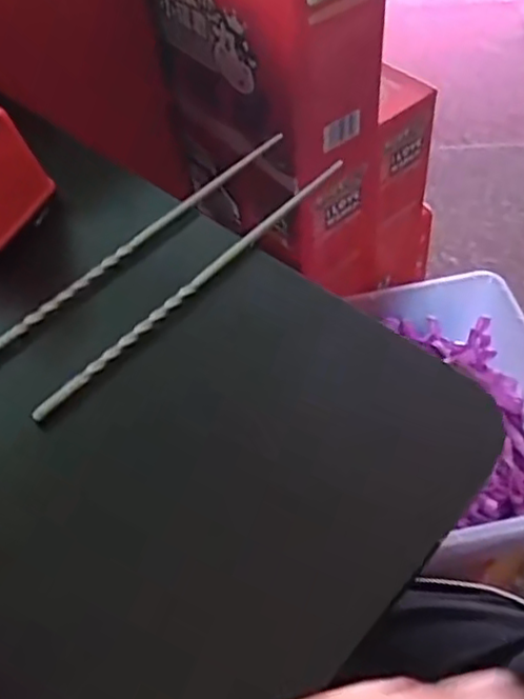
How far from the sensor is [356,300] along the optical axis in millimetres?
831

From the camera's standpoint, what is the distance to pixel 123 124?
0.816 meters

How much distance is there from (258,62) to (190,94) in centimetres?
13.8

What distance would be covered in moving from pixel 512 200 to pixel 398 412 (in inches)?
52.70

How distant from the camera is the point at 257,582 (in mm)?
345

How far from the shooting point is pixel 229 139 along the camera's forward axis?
0.723 m

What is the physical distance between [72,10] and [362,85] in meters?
0.329

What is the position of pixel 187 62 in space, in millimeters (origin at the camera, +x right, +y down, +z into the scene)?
(-74, -285, 695)

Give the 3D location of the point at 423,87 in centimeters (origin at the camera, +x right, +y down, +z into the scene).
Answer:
(17.6, -28.5, 76.0)

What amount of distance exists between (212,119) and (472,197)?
971 millimetres

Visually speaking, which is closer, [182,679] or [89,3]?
[182,679]

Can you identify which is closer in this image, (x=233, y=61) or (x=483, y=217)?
(x=233, y=61)

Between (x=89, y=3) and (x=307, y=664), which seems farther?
(x=89, y=3)

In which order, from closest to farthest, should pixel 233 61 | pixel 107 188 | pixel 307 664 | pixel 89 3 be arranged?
1. pixel 307 664
2. pixel 107 188
3. pixel 233 61
4. pixel 89 3

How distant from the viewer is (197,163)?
818 millimetres

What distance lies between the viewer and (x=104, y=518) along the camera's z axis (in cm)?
35.4

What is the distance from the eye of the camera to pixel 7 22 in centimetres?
77.6

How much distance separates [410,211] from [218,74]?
1.122 feet

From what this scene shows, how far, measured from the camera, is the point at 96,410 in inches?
13.83

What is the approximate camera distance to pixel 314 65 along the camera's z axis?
1.943 ft

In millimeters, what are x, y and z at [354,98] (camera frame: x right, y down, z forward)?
(84, -229, 638)

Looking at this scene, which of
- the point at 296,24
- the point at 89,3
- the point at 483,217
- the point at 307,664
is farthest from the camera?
the point at 483,217

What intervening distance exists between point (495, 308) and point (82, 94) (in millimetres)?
538
